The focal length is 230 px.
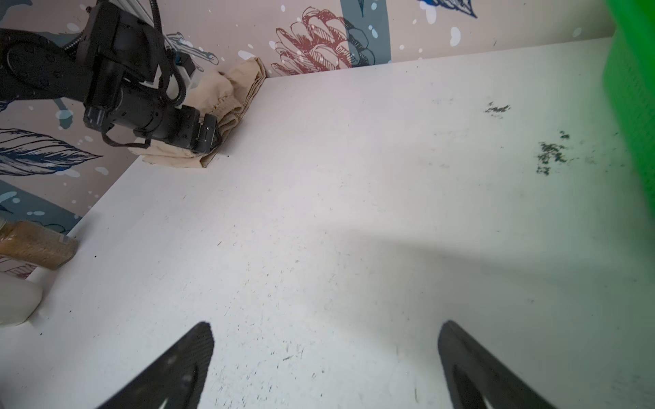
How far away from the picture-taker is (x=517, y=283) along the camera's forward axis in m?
0.206

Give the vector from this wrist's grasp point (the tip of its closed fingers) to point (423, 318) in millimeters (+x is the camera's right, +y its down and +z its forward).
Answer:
(92, 52, 120)

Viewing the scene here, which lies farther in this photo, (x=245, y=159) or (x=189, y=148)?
(x=245, y=159)

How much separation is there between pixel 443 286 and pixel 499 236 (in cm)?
7.6

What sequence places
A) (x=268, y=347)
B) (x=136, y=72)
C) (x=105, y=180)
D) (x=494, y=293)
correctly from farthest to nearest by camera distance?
(x=105, y=180), (x=136, y=72), (x=268, y=347), (x=494, y=293)

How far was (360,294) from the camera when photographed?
0.243 meters

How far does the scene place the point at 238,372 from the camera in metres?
0.240

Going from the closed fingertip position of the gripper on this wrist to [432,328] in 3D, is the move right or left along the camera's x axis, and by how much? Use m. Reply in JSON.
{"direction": "right", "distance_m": 0.097}

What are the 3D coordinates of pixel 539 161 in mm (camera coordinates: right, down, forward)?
(239, -41, 258)

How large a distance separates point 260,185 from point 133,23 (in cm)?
24.6

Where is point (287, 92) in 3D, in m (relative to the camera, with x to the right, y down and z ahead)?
(-0.091, -0.233, 0.532)

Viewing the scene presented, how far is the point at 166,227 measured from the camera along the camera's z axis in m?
0.408

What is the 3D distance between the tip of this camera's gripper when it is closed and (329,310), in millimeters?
161

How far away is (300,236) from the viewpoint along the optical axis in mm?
307

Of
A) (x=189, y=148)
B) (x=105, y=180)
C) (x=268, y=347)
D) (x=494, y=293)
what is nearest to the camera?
(x=494, y=293)

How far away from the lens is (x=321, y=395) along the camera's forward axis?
0.680 ft

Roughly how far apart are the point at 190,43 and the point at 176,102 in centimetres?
38.3

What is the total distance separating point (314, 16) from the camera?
468 mm

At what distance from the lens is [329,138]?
0.395 meters

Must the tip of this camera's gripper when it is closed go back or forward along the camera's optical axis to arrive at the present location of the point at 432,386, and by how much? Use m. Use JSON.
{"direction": "forward", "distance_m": 0.093}

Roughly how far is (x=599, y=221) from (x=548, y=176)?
0.057m

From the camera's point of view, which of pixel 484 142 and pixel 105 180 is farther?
pixel 105 180

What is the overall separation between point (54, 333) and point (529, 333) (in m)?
0.616

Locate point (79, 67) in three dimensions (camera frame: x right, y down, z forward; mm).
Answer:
(-271, -137, 251)

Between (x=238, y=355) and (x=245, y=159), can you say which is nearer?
(x=238, y=355)

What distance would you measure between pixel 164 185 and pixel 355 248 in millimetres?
439

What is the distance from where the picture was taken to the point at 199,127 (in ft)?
1.330
